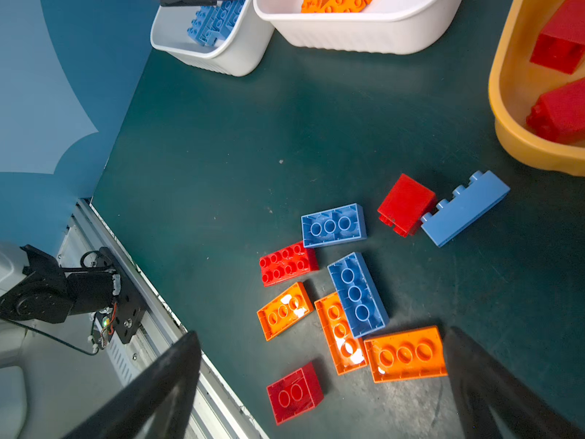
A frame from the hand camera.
Question: Seen from the wrist camera, if the gripper carried a box over to the red brick at (404, 205), which way would the gripper move, left or right?
Answer: right

Question: Of the two sideways gaps around the red brick at (404, 205), is the gap to the left border the smaller one?
Answer: no

